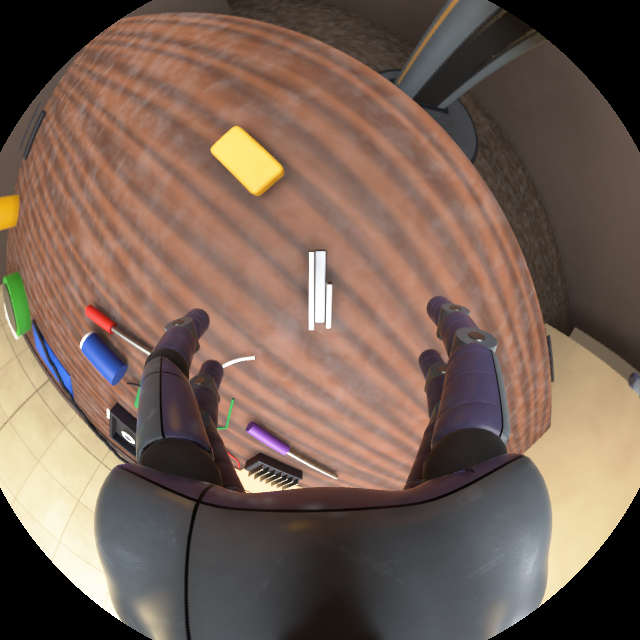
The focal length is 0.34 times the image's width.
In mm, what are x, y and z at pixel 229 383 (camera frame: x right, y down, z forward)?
(-159, 112, 350)

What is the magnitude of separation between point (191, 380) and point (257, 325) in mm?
181

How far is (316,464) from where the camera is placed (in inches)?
17.10

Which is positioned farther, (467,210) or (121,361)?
(121,361)

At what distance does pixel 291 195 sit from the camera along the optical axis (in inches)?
9.53

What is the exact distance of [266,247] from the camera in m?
0.267

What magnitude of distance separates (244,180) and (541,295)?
6.830 ft

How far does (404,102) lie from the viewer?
0.182m

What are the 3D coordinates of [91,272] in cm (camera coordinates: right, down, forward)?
(-46.5, -9.7, 25.9)

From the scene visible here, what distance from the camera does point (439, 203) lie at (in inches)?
9.56

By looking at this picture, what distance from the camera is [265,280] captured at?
0.284 meters

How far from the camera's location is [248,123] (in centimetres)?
19.7

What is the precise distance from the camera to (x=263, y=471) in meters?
0.412

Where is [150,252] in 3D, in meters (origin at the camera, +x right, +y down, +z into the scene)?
(-0.267, -0.106, 0.259)

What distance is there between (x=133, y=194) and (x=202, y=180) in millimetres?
142

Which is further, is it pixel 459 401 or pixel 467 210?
pixel 467 210

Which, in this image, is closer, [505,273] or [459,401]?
[459,401]

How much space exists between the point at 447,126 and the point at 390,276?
91.4 cm

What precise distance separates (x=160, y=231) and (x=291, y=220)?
0.672 ft

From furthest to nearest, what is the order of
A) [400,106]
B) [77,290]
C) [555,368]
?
[555,368], [77,290], [400,106]

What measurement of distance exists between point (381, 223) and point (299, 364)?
0.781 feet

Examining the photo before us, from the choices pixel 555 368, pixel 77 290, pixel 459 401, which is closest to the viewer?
pixel 459 401

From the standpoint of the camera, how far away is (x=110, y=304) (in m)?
0.287
